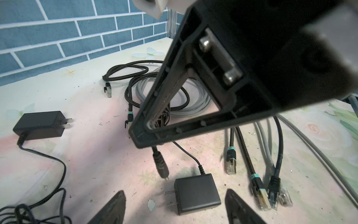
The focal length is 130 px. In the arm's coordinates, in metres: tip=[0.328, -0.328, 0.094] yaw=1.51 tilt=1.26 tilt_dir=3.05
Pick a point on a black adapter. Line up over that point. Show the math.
Black adapter: at (197, 193)
Going straight down, the gripper lands at: (166, 219)
Error right in the picture ≈ 0.035 m
Error up in the picture ≈ 0.019 m
Picture right, in the arm's axes = (cos(yaw), sin(yaw)) = (cos(1.51), sin(1.51)) = (0.061, 0.998)
Picture up, in the arm's axes = (-sin(yaw), cos(yaw)) = (-0.998, 0.061)
Move = error right × picture right + error up × picture up = 0.035 × (0.061, 0.998) + 0.019 × (-0.998, 0.061) = (-0.017, 0.036) m
Goal = tip + move = (0.328, -0.328) + (-0.017, 0.036) = (0.311, -0.292) m
Length of the move = √((-0.017)² + 0.036²) = 0.040 m
Lined up already (within 0.02 m)? 0.040 ≥ 0.02, so no
